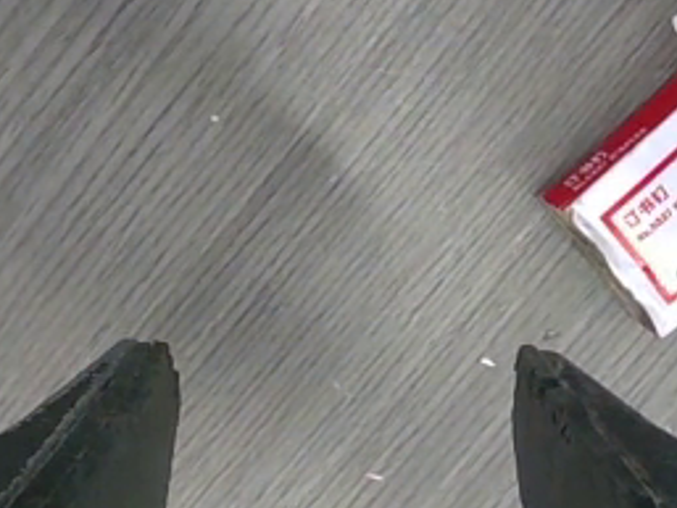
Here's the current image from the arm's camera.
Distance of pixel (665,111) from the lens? 20.2 centimetres.
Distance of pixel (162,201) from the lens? 19.7 centimetres.
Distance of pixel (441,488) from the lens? 22.8 centimetres.
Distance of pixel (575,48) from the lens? 20.4 centimetres.
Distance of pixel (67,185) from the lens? 19.2 centimetres.
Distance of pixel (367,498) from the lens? 22.5 centimetres.
